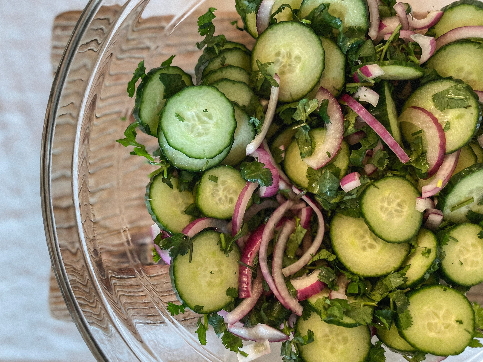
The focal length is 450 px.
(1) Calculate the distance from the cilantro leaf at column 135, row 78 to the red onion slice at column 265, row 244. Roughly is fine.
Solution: 12 cm
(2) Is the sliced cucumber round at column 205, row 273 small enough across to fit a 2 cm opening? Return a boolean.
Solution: False
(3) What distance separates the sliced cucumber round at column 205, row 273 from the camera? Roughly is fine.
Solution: 25 cm
